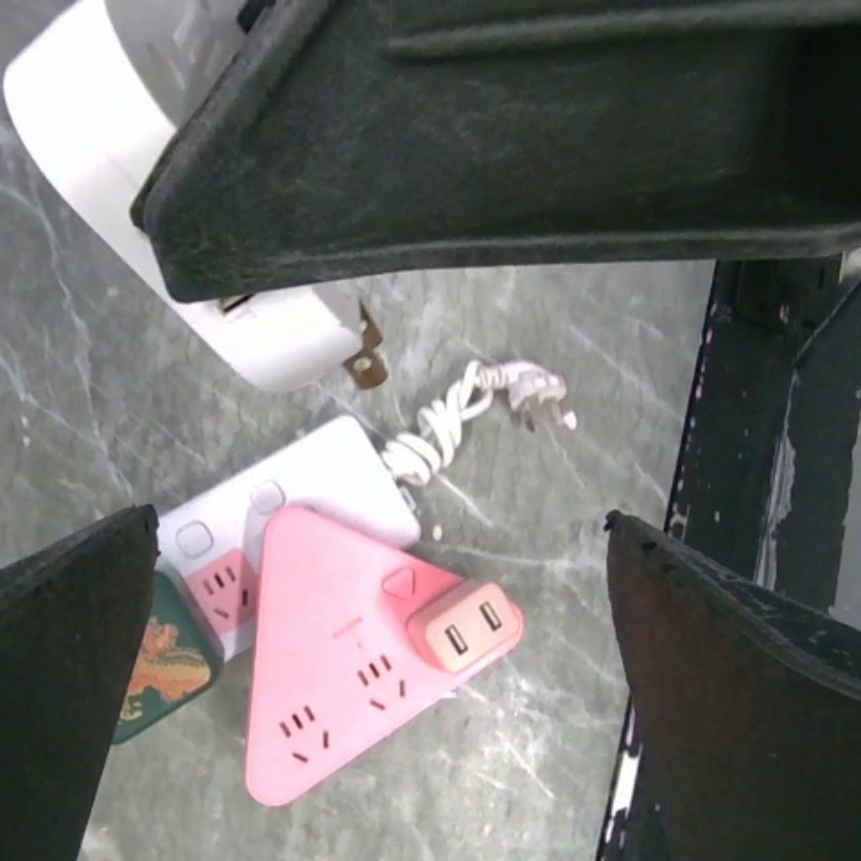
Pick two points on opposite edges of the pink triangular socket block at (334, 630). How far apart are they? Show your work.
Physical span ≈ 11.0 cm
Edge pixels: (266, 532), (400, 725)
Apparent span = √((400 - 266)² + (725 - 532)²) = 235 px
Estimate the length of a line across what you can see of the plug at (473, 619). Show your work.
Physical span ≈ 4.4 cm
Edge pixels: (419, 653), (506, 599)
Apparent span = √((506 - 419)² + (653 - 599)²) = 102 px
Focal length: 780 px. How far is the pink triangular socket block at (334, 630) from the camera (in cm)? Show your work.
Distance from the camera = focal length × physical span / apparent span = 780 × 11.0 / 235 = 36.5 cm
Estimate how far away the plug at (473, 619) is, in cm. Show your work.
Distance from the camera = focal length × physical span / apparent span = 780 × 4.4 / 102 = 33.6 cm
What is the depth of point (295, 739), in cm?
35.3
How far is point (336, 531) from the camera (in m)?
0.371
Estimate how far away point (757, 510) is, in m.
0.479
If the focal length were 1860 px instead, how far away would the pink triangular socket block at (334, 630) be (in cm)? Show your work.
Distance from the camera = focal length × physical span / apparent span = 1860 × 11.0 / 235 = 87.1 cm
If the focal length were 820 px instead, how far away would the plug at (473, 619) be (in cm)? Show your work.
Distance from the camera = focal length × physical span / apparent span = 820 × 4.4 / 102 = 35.4 cm
